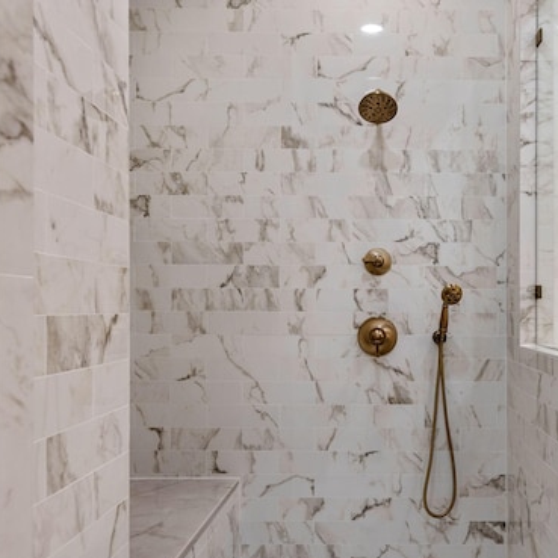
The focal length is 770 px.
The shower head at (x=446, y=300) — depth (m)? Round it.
It's 3.3 m away.
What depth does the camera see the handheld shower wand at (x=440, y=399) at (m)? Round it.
Maybe 3.3 m.
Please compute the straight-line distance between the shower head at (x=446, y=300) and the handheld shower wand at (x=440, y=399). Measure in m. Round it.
It's about 0.4 m.
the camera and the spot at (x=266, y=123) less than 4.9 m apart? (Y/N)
Y
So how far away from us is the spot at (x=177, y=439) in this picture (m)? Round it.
I'd say 3.3 m.
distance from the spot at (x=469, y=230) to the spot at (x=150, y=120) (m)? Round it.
Straight line: 1.4 m.
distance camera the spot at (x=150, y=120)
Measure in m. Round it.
3.3 m.
